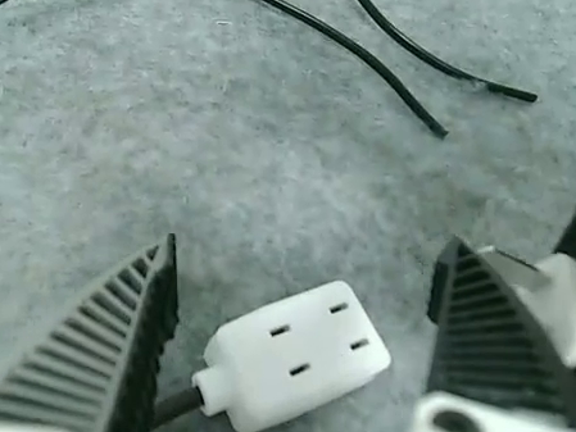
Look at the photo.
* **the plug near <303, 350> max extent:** 0.056 m
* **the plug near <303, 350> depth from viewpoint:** 0.168 m
